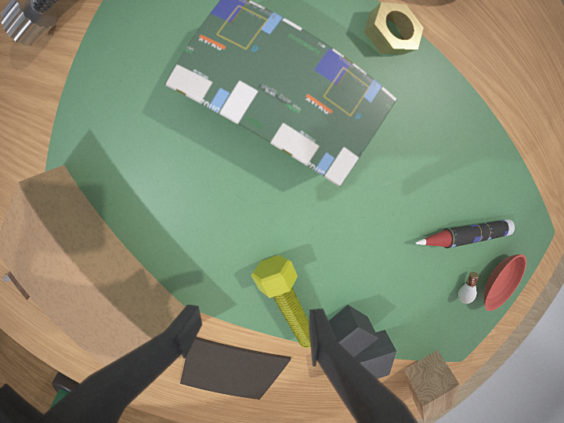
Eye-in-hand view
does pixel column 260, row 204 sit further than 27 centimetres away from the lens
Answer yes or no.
no
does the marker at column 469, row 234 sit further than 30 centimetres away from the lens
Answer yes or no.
no
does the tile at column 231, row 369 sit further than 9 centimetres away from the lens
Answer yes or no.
yes
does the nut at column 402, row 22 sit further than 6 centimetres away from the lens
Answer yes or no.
yes
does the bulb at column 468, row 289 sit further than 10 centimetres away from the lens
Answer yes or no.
yes
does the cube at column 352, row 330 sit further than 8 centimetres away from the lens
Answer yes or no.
yes
